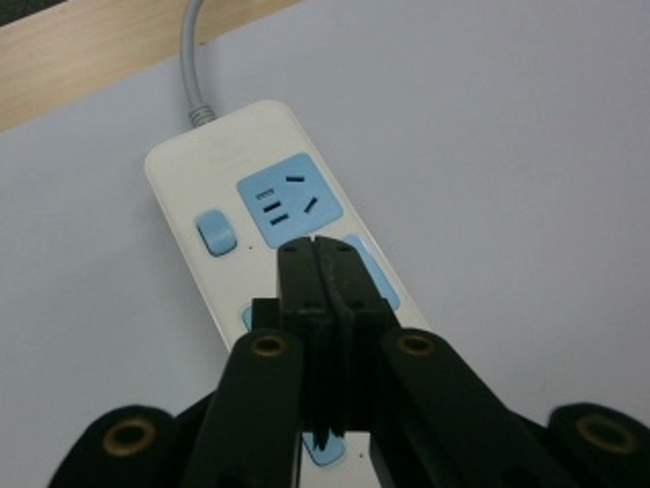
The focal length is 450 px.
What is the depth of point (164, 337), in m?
0.192
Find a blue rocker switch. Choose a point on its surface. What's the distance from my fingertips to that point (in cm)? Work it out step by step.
Where the fingertips would meet: pixel (315, 272), depth ≈ 11.4 cm
Blue rocker switch: pixel (213, 233), depth ≈ 17.5 cm
Ahead = object depth - fingertip depth = 17.5 - 11.4 = 6.1 cm
Right of the fingertips ≈ -3.5 cm
Down from the fingertips ≈ -1.1 cm
Distance = √(ahead² + right² + down²) = √(6.1² + (-3.5)² + (-1.1)²) = 7.1 cm
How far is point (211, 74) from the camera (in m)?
0.242
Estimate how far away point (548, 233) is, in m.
0.212
